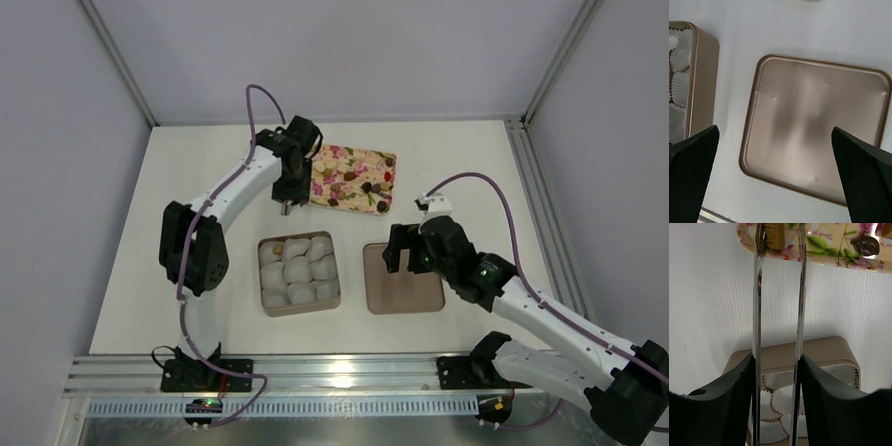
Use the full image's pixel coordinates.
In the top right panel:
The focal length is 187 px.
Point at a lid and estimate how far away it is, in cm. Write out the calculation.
Pixel: (815, 132)
Opposite edges: (747, 114), (881, 141)
Span in pixels = √((881 - 747)² + (141 - 114)²) = 137 px
Actual span ≈ 19.0 cm
Distance = focal length × actual span / span in pixels = 187 × 19.0 / 137 = 25.9 cm
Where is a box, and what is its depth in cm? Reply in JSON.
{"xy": [703, 84], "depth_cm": 27.2}
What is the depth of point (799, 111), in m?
0.27
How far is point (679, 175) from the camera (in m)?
0.09
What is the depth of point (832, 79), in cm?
25.6
